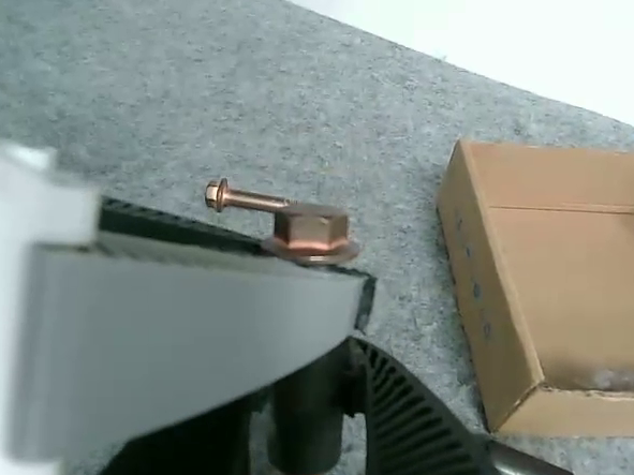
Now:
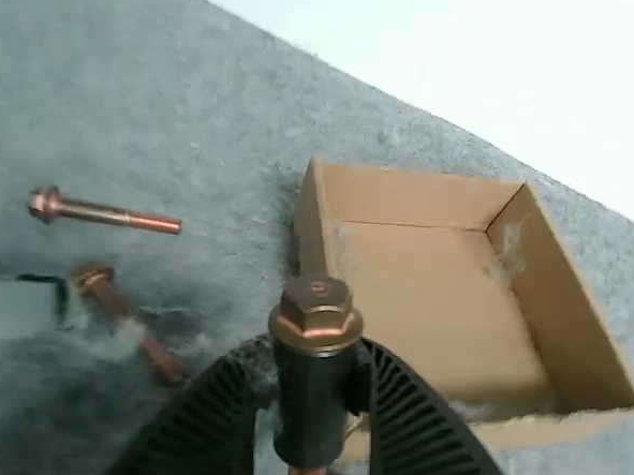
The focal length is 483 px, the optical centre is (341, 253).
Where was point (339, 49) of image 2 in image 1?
[467, 50]
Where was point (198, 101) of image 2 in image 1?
[338, 106]
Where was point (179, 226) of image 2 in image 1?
hidden
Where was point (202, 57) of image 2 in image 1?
[337, 69]
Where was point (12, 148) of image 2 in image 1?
[186, 151]
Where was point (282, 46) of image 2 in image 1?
[410, 54]
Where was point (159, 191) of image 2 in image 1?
[310, 183]
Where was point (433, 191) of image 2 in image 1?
[588, 169]
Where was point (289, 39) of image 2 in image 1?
[416, 46]
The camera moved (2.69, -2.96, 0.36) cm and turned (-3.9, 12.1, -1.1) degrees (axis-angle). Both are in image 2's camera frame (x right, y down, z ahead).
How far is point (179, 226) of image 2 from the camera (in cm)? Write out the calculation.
Match in image 1: hidden, so can't triangulate
Depth by eye ≈ 27.7 cm
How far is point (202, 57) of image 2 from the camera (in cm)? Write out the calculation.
Match in image 1: (337, 69)
Lens distortion: small
With the camera's turn undone = (337, 69) rotated by (3.9, -12.1, 1.1) degrees = (236, 24)
Shift in x = 236 − 202 = 34 px
Pixels from centre = 236 − 341 = -105 px
Depth = (focal length × move right − pixels from centre × move ahead) / shift = (483 × 2.69 − (-105) × 0.36) / 34 = (1299.27 − (-37.8)) / 34 = 1337.07 / 34 = 39.3 cm
